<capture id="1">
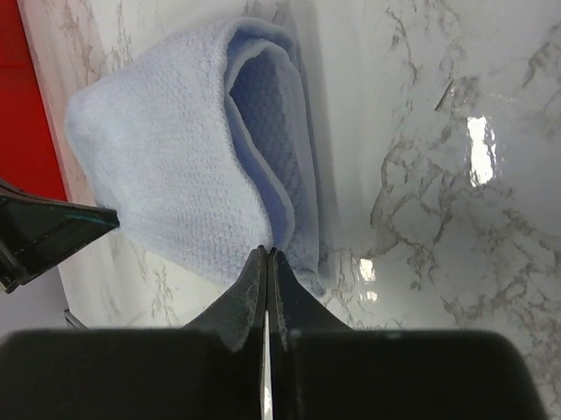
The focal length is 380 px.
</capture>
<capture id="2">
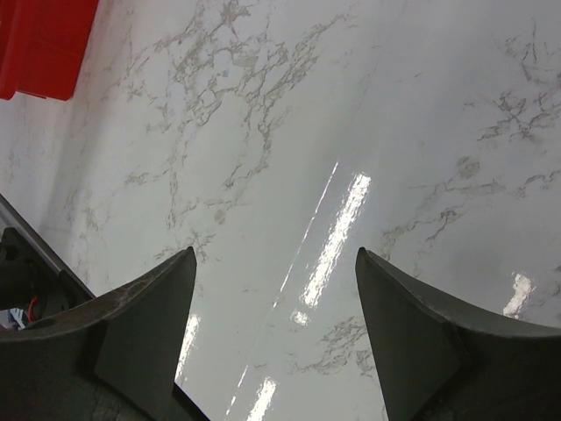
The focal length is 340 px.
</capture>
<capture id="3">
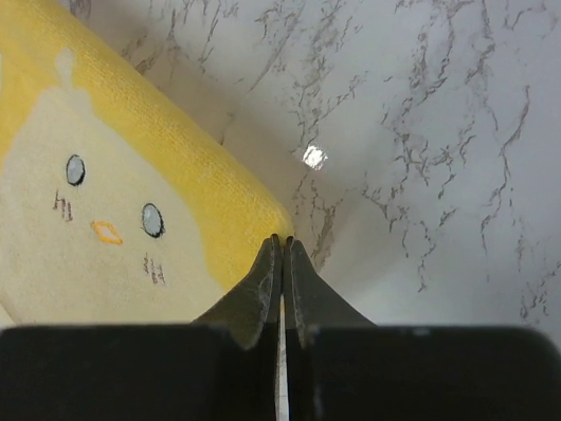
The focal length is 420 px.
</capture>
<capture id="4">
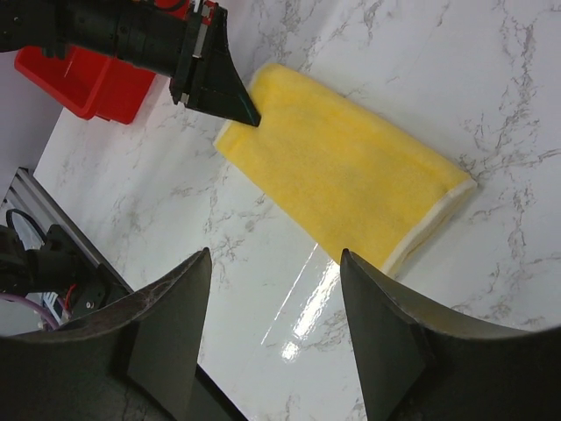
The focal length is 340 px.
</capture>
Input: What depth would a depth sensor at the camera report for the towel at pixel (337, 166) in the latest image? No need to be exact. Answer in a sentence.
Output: It's roughly 13 inches from the lens.
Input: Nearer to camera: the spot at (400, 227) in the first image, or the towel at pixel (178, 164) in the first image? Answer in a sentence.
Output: That's the spot at (400, 227) in the first image.
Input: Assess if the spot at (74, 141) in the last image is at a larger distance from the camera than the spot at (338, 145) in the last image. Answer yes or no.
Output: yes
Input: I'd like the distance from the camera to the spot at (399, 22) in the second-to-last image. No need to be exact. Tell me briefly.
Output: Somewhere near 7 inches.
